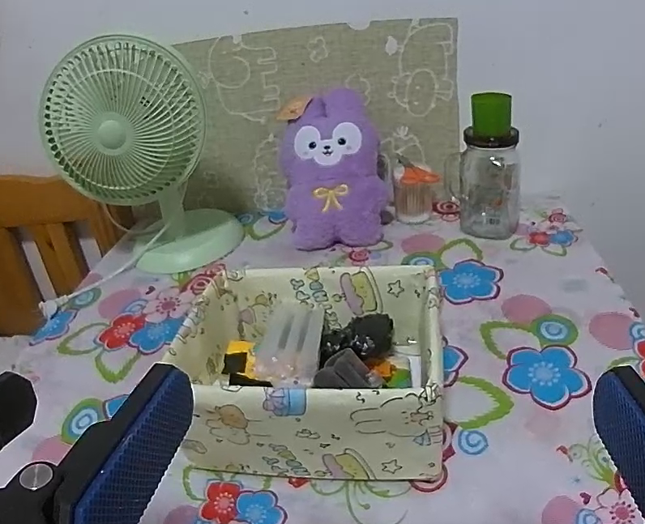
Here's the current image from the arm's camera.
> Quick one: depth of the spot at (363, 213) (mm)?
Maybe 649 mm.
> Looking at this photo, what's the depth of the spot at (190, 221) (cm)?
It's roughly 74.4 cm from the lens.
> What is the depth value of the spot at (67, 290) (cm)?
Depth: 91.4 cm.
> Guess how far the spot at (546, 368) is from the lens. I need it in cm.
The spot at (546, 368) sits about 41.4 cm away.
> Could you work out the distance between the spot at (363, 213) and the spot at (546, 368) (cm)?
My estimate is 32.2 cm.
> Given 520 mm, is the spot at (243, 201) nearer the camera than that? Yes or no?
No
